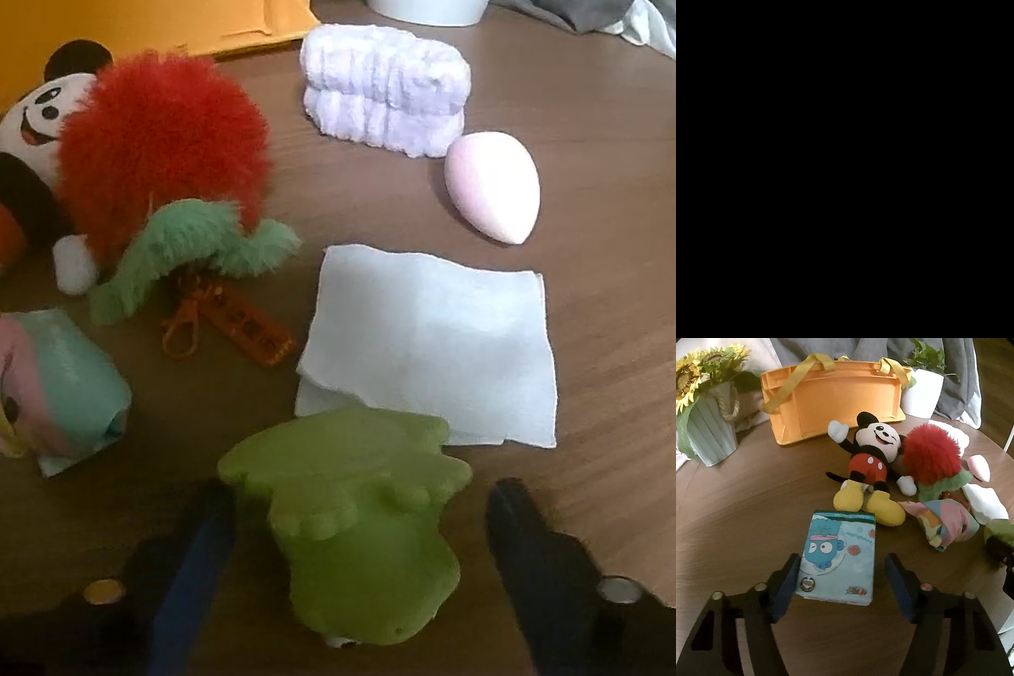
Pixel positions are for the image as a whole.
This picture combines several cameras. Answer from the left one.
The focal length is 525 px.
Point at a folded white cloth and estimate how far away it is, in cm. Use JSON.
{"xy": [429, 351], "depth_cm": 16.7}
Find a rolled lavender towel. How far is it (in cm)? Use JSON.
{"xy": [386, 92], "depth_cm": 21.6}
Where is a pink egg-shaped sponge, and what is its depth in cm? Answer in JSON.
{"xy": [492, 184], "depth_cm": 19.1}
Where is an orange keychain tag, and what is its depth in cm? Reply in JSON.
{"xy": [233, 326], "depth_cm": 16.9}
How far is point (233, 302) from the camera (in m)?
0.17
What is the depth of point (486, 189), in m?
0.19
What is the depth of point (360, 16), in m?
0.38
